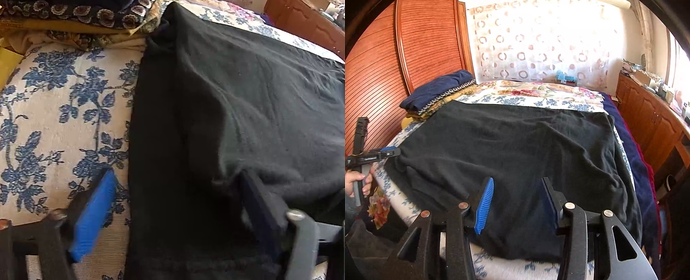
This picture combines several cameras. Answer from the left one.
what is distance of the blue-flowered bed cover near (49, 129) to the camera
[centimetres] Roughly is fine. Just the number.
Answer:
13
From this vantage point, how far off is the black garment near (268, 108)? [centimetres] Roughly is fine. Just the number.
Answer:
17
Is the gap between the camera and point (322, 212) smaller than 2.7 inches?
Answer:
nope
